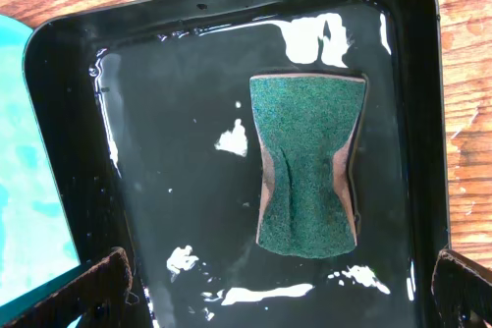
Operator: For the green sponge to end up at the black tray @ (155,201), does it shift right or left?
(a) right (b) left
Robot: b
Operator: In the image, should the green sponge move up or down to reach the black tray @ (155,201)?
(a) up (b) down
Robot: b
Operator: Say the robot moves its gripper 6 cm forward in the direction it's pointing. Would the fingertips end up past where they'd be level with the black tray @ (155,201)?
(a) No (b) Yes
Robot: a
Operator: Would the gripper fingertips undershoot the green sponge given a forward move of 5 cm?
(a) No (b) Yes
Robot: b
